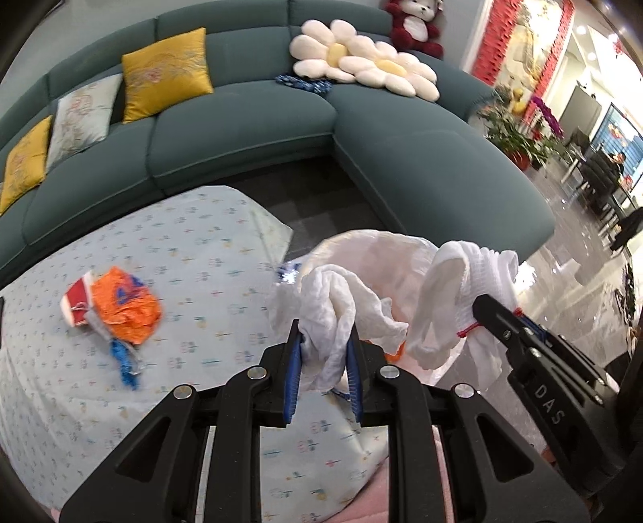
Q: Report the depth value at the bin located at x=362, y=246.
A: ~39.5 cm.
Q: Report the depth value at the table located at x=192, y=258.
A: ~35.4 cm.
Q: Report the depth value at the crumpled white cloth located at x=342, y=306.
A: ~10.8 cm.
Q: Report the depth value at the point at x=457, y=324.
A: ~14.7 cm.
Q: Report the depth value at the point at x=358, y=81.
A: ~96.2 cm.
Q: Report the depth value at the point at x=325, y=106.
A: ~81.2 cm.
